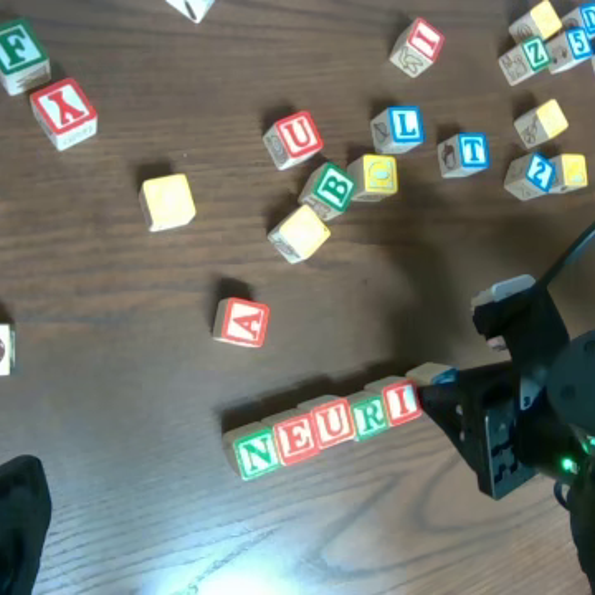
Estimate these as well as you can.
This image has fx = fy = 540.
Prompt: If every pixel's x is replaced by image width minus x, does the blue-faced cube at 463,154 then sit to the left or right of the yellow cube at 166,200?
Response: left

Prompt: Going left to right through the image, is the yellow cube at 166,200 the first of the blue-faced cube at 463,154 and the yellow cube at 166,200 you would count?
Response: yes

